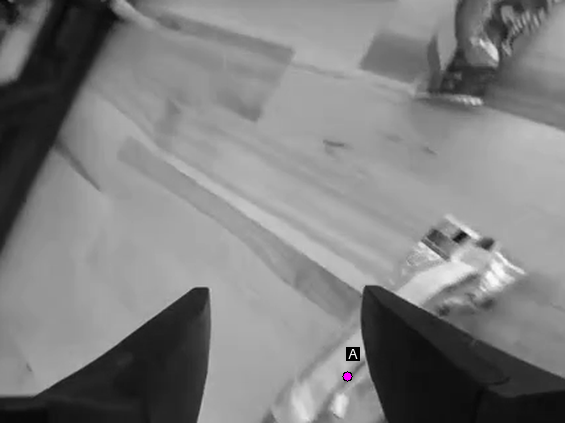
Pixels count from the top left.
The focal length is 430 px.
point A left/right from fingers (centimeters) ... right 2.7
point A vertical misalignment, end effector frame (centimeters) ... down 4.9
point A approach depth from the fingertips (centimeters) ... 3.2
